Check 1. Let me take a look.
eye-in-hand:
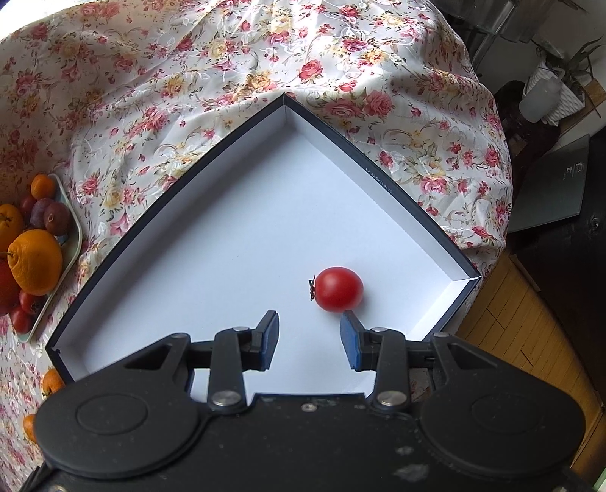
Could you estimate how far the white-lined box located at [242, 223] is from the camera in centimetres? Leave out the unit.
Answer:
23.0
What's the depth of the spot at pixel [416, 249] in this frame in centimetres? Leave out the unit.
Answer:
22.9
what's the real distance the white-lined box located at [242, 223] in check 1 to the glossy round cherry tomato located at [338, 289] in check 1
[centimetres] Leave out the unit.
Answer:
9.7
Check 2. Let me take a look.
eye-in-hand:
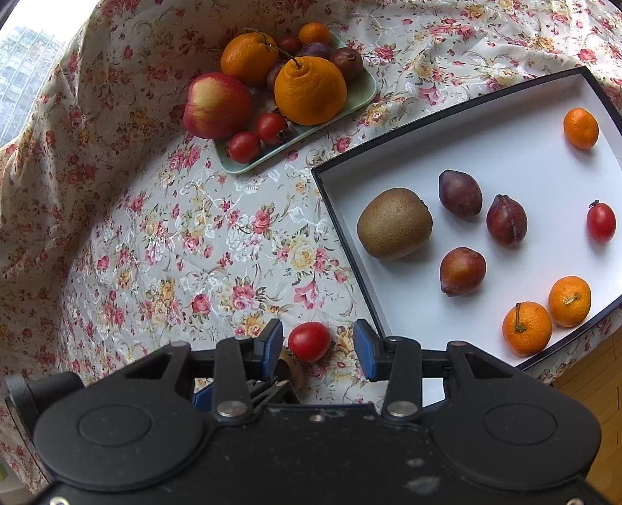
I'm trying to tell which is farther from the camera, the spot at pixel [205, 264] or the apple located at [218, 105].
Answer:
spot at pixel [205, 264]
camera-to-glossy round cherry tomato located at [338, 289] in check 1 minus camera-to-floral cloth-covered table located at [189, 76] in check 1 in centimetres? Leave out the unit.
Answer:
-5.7
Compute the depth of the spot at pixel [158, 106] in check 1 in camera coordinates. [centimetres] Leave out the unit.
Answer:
26.1
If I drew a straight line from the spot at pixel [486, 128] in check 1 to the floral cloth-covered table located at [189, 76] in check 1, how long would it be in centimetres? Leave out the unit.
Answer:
35.5
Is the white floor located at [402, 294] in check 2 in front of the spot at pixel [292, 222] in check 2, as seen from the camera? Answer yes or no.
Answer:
yes
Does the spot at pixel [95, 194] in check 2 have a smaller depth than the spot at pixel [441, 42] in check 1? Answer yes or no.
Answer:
no
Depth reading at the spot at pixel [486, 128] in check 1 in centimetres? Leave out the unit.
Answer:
27.5
